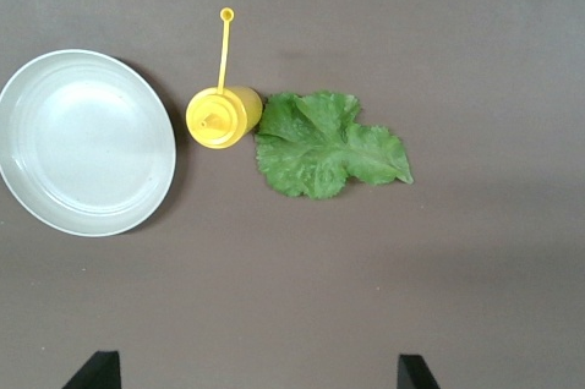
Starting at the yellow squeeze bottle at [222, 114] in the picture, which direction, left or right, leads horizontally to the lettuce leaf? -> right
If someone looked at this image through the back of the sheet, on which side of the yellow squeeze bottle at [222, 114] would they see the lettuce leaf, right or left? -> left
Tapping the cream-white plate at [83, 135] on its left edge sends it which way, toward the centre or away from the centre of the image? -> toward the centre
